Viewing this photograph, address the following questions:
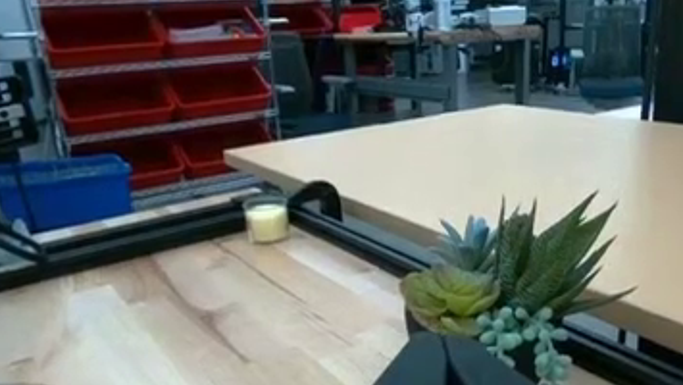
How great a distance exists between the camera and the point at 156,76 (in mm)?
3401

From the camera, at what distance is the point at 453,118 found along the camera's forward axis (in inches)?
55.97

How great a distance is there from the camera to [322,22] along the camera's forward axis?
4382 mm

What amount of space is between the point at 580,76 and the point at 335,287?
482.8cm

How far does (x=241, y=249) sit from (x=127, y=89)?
2879 millimetres

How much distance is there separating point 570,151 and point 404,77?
122.40 inches

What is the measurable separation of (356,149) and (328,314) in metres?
0.64

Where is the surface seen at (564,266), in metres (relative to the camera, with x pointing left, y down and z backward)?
(-0.133, 0.044, -0.360)

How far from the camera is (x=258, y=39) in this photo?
354.3cm

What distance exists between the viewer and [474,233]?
41.6 centimetres

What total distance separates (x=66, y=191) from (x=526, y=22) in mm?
2589

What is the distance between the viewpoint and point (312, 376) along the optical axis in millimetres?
440

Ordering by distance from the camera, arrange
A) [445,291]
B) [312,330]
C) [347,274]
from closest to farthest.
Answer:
[445,291] < [312,330] < [347,274]

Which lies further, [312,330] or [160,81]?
[160,81]

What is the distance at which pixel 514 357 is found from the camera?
1.154ft

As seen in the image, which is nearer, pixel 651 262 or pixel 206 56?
pixel 651 262

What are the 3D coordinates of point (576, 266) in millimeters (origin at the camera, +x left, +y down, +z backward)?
(-141, 44, -363)

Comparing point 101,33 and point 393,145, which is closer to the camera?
point 393,145

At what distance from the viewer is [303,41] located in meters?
4.17

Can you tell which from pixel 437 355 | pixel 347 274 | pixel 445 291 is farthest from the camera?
pixel 347 274

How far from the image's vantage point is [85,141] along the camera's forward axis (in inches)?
126.66

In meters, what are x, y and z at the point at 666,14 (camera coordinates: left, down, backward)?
(-0.650, -0.355, -1.233)

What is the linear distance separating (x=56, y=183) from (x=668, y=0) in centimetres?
216.1
